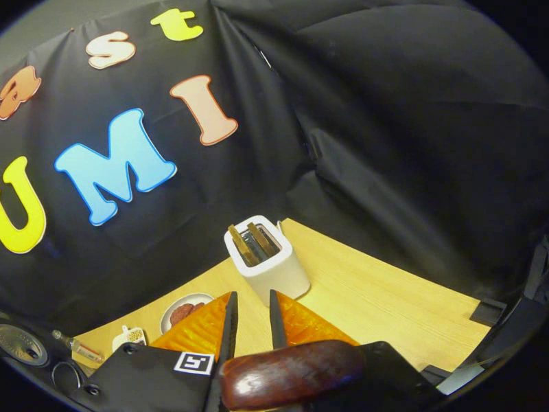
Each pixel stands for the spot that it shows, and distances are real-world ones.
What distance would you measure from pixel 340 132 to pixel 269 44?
1.803 ft

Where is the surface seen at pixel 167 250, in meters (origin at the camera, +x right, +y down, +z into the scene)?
(-0.380, 0.187, 0.716)

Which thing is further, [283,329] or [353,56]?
[353,56]

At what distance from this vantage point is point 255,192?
0.921 m

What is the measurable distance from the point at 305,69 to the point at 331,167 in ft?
1.530

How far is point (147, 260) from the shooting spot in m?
0.674

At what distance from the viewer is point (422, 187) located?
641 mm

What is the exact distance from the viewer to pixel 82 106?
464mm

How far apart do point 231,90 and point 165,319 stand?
0.987m

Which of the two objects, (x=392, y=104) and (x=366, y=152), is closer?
(x=392, y=104)

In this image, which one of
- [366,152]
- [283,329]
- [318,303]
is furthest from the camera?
[366,152]

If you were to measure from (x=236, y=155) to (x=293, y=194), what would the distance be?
31.9cm

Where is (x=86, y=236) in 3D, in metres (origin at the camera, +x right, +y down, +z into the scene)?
(-0.624, 0.122, 0.536)

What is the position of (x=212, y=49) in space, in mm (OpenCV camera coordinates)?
(-257, -800, 723)

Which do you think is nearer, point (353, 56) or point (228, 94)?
point (353, 56)

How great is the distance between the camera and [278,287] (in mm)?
440

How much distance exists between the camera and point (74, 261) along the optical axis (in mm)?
504

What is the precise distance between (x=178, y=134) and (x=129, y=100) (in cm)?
24.7

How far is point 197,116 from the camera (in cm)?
73.5

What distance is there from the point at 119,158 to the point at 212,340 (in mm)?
740

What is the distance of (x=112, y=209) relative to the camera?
0.589 meters

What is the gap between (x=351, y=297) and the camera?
43.2 centimetres

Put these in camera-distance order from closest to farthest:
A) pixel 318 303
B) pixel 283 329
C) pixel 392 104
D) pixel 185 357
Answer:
pixel 185 357
pixel 283 329
pixel 318 303
pixel 392 104
